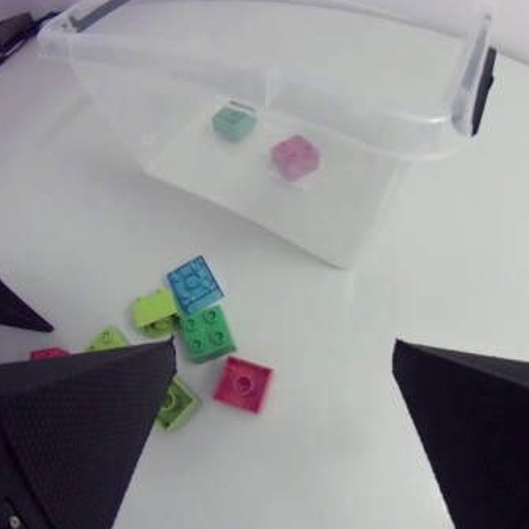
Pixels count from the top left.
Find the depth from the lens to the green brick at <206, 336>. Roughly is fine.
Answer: 24 centimeters
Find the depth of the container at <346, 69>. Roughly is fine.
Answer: 28 centimeters
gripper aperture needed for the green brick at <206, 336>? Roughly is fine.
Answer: 3 centimeters
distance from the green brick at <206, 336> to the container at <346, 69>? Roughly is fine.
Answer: 25 centimeters
